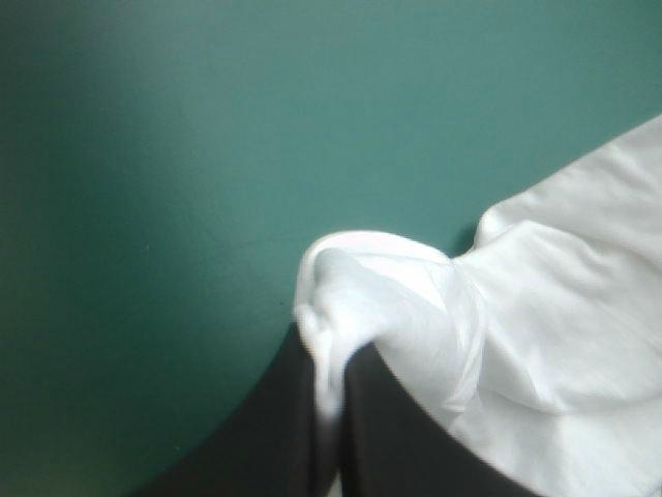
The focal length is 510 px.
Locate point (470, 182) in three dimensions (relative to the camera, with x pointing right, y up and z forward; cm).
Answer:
(11.0, 3.1, 39.5)

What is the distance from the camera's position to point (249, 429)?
74mm

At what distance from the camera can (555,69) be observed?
43.8cm

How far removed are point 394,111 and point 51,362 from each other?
0.300 m

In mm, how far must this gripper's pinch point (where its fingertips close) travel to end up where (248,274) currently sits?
240

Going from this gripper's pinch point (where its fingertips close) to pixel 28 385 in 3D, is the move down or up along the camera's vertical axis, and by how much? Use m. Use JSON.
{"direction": "down", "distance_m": 0.068}

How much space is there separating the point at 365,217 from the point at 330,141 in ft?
0.222

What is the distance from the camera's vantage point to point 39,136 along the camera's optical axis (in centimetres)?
37.5

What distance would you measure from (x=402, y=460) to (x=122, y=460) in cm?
29.8

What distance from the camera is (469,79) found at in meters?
0.428

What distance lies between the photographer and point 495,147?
0.407 metres

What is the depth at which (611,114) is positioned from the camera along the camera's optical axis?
428 millimetres

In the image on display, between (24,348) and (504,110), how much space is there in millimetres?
388

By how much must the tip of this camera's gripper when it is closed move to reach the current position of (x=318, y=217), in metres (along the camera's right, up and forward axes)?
(-0.008, 0.035, 0.253)

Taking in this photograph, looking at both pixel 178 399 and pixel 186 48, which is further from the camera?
pixel 186 48

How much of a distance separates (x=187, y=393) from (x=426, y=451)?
28.7cm

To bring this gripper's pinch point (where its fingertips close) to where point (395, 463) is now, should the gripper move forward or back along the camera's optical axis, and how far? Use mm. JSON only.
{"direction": "back", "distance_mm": 55}

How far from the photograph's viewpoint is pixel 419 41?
0.436 meters

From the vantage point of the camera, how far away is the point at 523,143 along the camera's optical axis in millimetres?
411

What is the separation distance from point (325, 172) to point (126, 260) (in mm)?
154

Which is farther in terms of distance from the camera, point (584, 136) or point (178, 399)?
point (584, 136)

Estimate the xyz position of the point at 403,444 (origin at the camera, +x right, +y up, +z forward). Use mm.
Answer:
(10, -30, 70)

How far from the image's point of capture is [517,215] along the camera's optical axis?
0.375 m

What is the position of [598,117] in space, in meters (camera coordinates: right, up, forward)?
(0.224, 0.087, 0.426)
